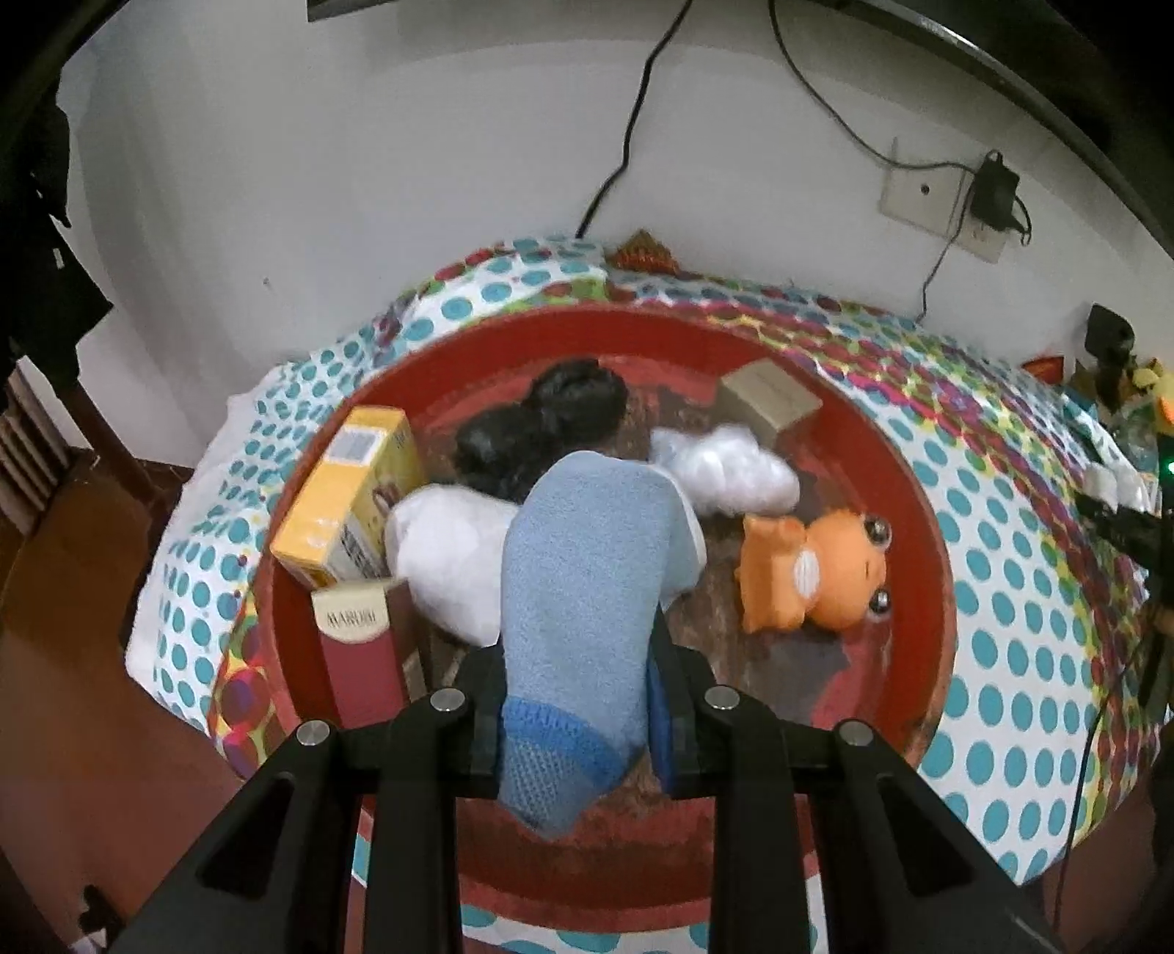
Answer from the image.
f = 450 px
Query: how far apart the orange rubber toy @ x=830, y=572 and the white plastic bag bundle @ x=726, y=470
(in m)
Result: Roughly 0.065 metres.
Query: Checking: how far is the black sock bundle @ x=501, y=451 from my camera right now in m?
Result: Looks like 0.208 metres.
